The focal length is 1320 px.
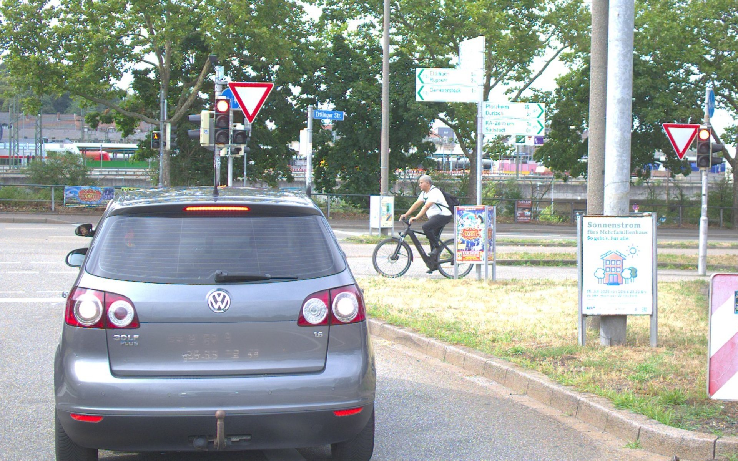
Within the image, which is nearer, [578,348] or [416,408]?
[416,408]

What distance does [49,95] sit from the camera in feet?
146

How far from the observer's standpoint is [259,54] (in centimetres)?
4810

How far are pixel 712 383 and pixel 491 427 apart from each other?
1.76m

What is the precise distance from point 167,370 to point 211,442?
1.40 feet

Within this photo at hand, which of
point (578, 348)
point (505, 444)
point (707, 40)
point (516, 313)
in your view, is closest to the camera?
point (505, 444)

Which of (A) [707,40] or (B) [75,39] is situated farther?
(A) [707,40]

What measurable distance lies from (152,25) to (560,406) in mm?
38775

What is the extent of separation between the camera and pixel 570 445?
26.3ft

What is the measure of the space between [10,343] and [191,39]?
103ft

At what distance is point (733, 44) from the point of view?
51.6 metres

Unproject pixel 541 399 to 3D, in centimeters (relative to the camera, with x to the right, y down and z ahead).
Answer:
(129, 128, 971)

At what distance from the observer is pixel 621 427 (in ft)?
27.0

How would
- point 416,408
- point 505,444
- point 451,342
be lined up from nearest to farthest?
point 505,444
point 416,408
point 451,342

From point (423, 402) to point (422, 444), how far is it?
58.7 inches

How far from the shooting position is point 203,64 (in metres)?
47.7

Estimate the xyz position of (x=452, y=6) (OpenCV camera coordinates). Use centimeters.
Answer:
(298, -753, 4547)

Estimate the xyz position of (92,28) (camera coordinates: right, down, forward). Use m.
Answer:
(-9.51, -6.82, 45.73)

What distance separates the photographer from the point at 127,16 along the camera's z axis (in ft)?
144

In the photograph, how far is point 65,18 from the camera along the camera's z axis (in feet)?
143

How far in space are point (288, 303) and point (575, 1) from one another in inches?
1720

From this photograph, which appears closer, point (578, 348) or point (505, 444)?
point (505, 444)

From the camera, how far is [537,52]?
47.2 metres
